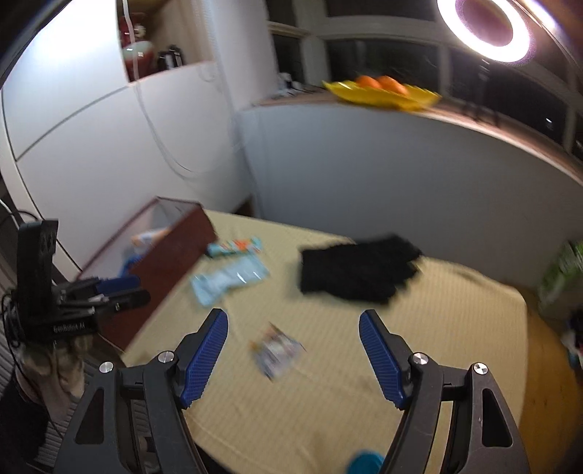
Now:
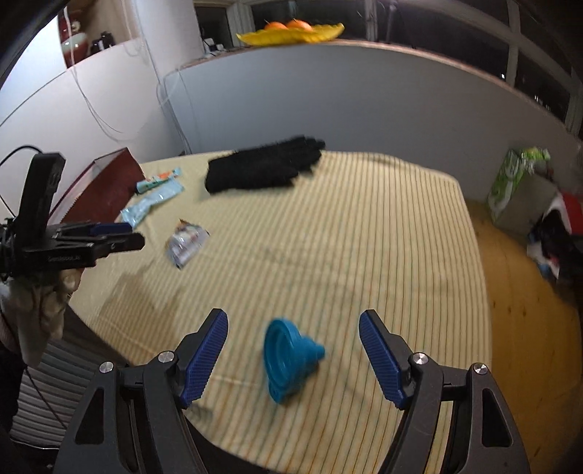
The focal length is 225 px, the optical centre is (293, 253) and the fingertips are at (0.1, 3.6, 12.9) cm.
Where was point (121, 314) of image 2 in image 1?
[202, 410]
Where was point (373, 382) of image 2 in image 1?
out of view
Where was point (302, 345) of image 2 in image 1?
out of view
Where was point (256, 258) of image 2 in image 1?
[354, 388]
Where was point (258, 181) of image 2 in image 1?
[356, 292]
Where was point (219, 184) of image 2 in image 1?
[313, 285]
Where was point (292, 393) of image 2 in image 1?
out of view
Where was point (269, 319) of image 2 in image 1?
[359, 446]
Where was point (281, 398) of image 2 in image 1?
out of view
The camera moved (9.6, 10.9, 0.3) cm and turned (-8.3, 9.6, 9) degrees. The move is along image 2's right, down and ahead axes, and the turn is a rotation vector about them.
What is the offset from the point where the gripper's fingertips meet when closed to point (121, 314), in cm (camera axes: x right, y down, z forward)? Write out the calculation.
Match in image 1: (202, 410)
Lens distortion: too large to triangulate
Depth: about 22.7 cm
Right of the camera: about -22.9 cm
Down from the camera: about 8.2 cm
From the fingertips = (right, down, depth) - fingertips = (-22.9, 8.2, 22.7) - (0.1, 3.6, 12.9) = (-23.0, 4.6, 9.8) cm
Is that point where the fingertips would close? no
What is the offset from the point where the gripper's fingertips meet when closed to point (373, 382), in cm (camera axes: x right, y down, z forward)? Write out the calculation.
Match in image 1: out of view, so can't triangulate
Depth: about 16.9 cm
Right of the camera: about 7.2 cm
Down from the camera: about 11.6 cm
From the fingertips = (right, down, depth) - fingertips = (7.2, 11.6, 16.9) - (0.1, 3.6, 12.9) = (7.1, 8.0, 4.0) cm
Is that point where the fingertips would close? no
